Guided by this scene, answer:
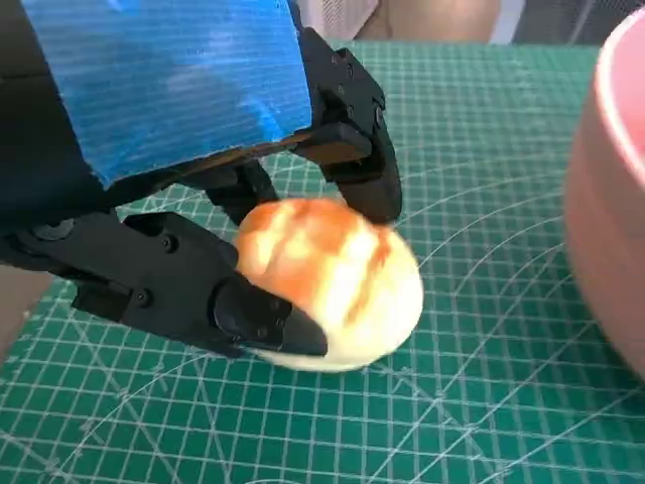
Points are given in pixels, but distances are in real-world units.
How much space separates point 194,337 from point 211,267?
0.052 ft

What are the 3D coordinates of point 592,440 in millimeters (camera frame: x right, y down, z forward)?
(101, 73, 146)

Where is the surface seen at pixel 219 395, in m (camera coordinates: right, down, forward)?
(-0.041, 0.061, 0.158)

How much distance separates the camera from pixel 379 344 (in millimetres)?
141

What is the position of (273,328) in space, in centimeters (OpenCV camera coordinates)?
(-1.2, 2.2, 10.2)

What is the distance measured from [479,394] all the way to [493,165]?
0.140 meters

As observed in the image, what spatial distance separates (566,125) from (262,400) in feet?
0.838

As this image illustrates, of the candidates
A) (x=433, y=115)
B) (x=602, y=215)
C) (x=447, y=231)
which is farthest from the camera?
(x=433, y=115)

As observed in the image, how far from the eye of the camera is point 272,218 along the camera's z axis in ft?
0.477

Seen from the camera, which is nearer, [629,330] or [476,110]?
[629,330]

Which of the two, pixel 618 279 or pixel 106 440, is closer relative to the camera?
pixel 618 279

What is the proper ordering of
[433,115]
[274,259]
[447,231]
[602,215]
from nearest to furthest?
[602,215] < [274,259] < [447,231] < [433,115]

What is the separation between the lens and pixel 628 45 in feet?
0.437

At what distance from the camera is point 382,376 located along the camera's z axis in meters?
0.162

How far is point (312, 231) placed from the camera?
14.4 cm

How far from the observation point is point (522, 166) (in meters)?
0.236

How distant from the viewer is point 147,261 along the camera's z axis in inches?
3.12

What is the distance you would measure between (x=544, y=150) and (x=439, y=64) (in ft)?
0.375

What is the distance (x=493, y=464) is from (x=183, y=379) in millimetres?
123

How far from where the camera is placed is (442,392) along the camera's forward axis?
0.157m

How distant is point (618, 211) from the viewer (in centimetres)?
9.7

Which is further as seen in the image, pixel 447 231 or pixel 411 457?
pixel 447 231

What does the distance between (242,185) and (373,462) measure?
0.116m
